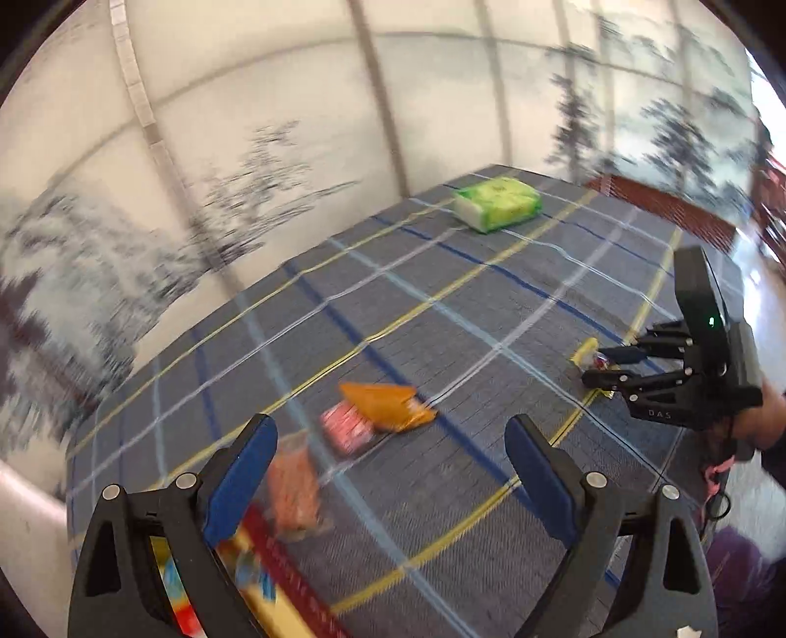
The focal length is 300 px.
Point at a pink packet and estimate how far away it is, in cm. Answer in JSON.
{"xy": [347, 430], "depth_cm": 25.0}
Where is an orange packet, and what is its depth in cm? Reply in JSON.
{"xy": [386, 405], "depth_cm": 24.5}
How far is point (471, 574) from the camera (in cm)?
16.6
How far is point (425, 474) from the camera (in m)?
0.232
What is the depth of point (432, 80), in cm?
59.0
